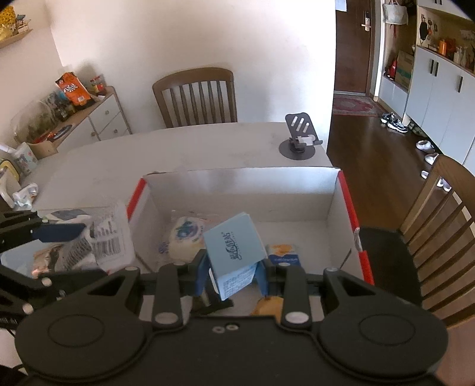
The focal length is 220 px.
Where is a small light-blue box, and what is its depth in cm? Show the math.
Position in the image: (234, 247)
Edges: (211, 266), (261, 243)
Span in pixels = √((261 − 211)² + (266 − 243)²) = 55 px
Physical span ≈ 3.0 cm
Distance = focal length × physical span ÷ span in pixels = 220 × 3.0 ÷ 55 = 12.0 cm
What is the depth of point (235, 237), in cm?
12.2
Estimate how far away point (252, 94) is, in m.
1.128
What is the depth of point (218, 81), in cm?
102.7
